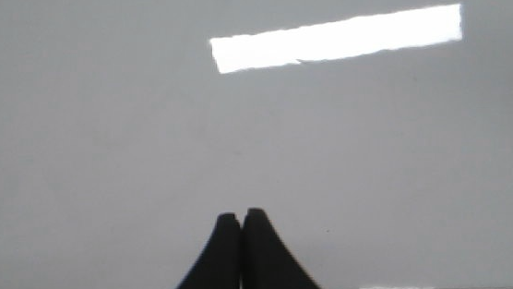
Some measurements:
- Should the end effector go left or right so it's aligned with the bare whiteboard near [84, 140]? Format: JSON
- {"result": "left"}
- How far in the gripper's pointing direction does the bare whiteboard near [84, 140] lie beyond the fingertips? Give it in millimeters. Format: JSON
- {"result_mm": 196}
